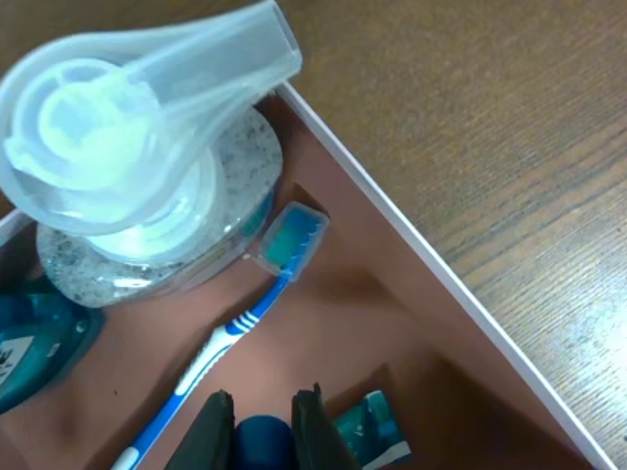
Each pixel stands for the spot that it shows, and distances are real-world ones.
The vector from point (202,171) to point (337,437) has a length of three inches.
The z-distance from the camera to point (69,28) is ten inches.
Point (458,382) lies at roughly ten inches from the camera.
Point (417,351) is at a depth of ten inches.
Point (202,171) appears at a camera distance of five inches.
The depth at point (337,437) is three inches.
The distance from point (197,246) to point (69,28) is eight inches.
